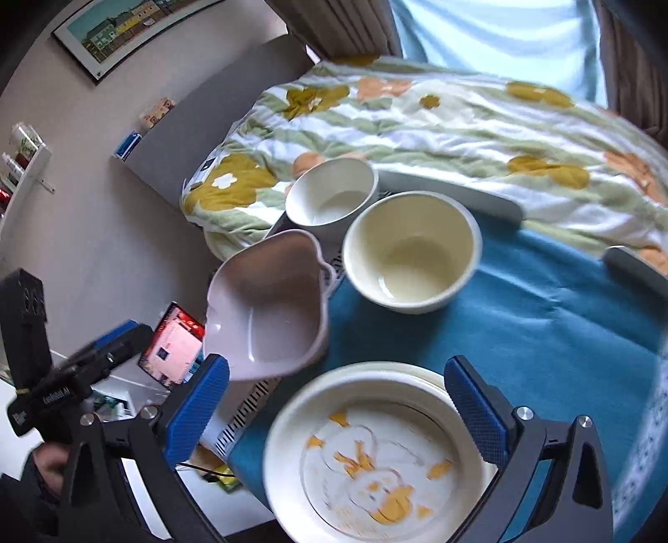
The actual distance between the blue tablecloth seen at column 543, row 326 and point column 407, row 344 is close to 12.9 centimeters.
The actual distance between point column 215, row 209 and point column 307, row 479 is close to 63.1 centimeters.
The actual distance between point column 484, row 317 and point column 234, row 130 is close to 104.1 centimeters.
The actual distance between point column 208, row 91 and point column 375, row 237 is close to 105.8 centimeters.
When point column 234, row 130 and the blue tablecloth seen at column 543, row 326 are compared by distance to the camera, the closer is the blue tablecloth seen at column 543, row 326.
Ranking point column 208, row 91 and point column 215, row 209 by depth, the farther comes out as point column 208, row 91.
The z-distance from the camera to point column 307, row 479 is 17.2 centimeters.
In this image, the depth of point column 407, row 344 is roughly 21.6 centimeters.
